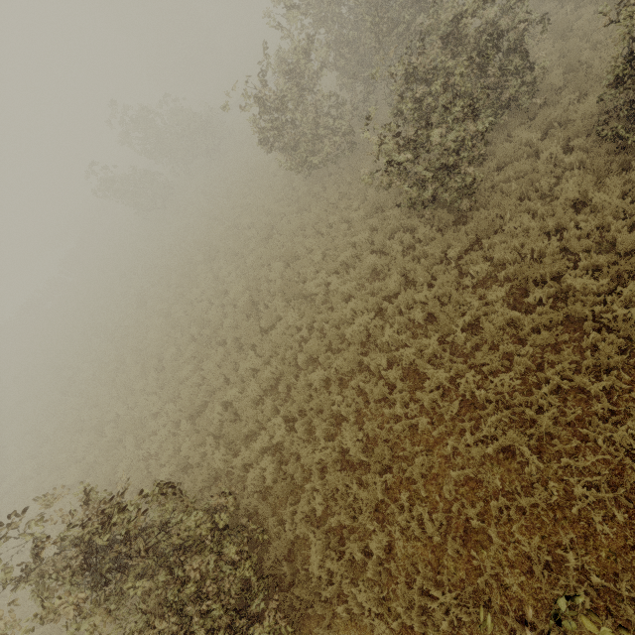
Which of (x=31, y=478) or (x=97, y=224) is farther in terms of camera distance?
(x=97, y=224)

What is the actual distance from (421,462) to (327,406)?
2732 mm

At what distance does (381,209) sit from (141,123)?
22.6 m

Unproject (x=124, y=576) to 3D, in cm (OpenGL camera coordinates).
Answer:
(-336, -452, -553)

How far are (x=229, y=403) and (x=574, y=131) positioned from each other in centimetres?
1325

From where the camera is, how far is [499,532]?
5.60 m

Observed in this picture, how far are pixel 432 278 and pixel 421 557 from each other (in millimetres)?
6684

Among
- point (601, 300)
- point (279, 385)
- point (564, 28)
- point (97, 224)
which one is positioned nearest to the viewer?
point (601, 300)

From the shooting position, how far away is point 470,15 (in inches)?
311

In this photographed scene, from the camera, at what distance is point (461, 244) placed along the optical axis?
890 cm

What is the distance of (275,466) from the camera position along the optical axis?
8414mm

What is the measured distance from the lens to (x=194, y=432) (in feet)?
35.4

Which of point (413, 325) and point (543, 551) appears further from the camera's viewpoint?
point (413, 325)

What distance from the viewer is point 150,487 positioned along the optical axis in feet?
34.1

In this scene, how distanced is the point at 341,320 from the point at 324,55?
9538 millimetres

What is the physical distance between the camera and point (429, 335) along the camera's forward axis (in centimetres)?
814

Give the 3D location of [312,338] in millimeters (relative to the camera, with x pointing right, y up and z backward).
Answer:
(-176, -687, -10219)

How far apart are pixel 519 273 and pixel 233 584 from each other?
30.6ft

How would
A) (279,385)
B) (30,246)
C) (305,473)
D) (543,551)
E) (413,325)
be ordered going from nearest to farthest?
(543,551), (305,473), (413,325), (279,385), (30,246)

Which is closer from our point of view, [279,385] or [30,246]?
[279,385]
